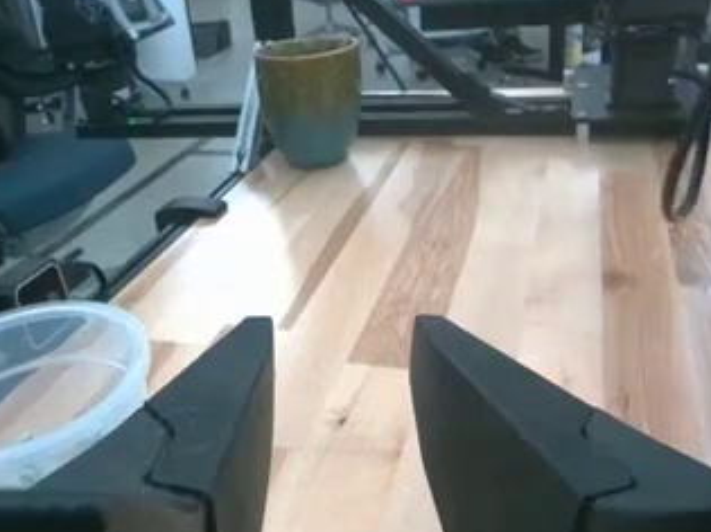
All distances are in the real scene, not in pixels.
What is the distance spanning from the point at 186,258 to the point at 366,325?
0.18 m

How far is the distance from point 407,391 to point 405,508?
80 mm

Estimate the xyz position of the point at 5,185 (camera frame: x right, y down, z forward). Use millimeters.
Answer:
(-833, -189, 1656)

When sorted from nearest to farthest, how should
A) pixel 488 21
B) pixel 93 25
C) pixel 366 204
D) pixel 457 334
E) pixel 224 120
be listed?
1. pixel 457 334
2. pixel 366 204
3. pixel 93 25
4. pixel 224 120
5. pixel 488 21

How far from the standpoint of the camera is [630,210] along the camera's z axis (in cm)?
57.1

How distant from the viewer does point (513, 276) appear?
0.49 metres

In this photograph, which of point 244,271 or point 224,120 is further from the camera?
point 224,120

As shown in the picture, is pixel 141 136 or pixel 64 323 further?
pixel 141 136

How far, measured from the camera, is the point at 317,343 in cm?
43.9

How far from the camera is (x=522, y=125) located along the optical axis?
2.456ft

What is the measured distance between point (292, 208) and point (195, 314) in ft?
0.58

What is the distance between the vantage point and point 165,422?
0.233 feet

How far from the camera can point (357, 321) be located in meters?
0.46

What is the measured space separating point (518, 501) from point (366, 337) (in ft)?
1.22

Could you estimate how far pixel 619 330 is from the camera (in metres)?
0.43

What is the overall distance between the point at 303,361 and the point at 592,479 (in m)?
0.37

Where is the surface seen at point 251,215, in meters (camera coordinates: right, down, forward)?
(-0.089, -0.044, 0.619)

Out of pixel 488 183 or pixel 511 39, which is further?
pixel 511 39

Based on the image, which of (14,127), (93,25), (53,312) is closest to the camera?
(53,312)

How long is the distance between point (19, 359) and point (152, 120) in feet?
2.00

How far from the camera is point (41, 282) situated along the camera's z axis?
1.421 ft

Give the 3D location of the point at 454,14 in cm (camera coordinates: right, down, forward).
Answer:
(16.6, -42.7, 124.2)

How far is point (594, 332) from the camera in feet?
1.42
